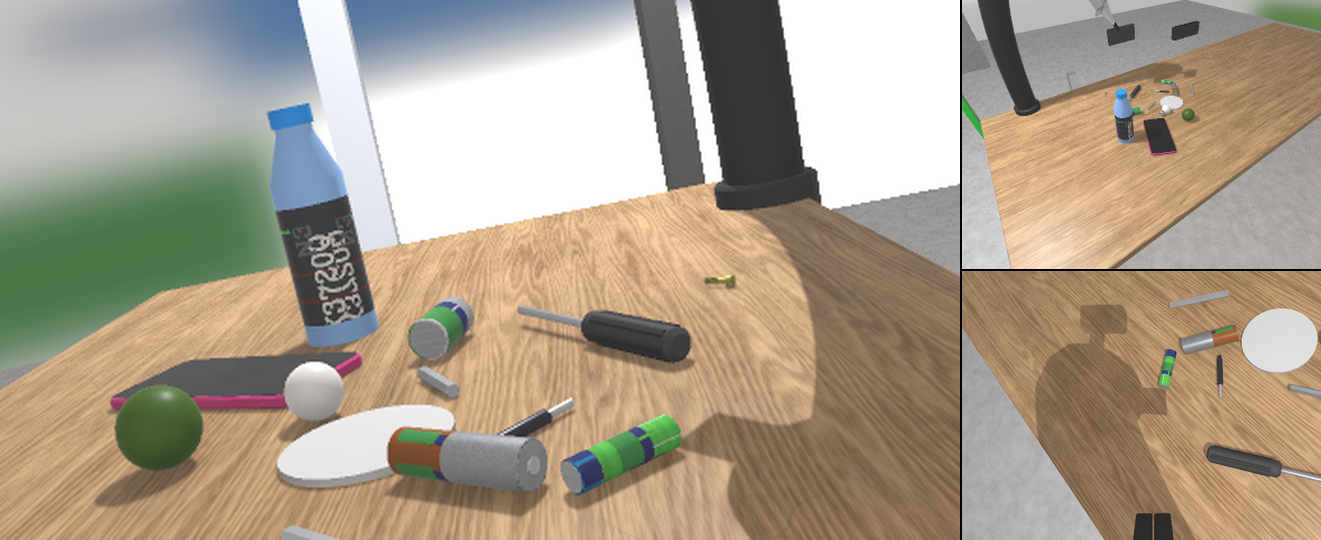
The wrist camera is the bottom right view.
Lining my fingers up with the screwdriver at <1266, 466> takes a sideways move of 0.12 metres right.
Measured from the fingertips, the coaster at <1279, 340> is 0.31 metres away.
Seen from the hand camera, aiming at the plug at <1220, 374> calls for a shift up.
The gap from the gripper tips to the driver bit at <1313, 392> is around 0.28 metres.
The fingertips would draw level with the screwdriver at <1266, 466> after a forward move of 0.18 metres.
The left/right displacement of the plug at <1220, 374> relative to the tool tip is 0.08 metres right.
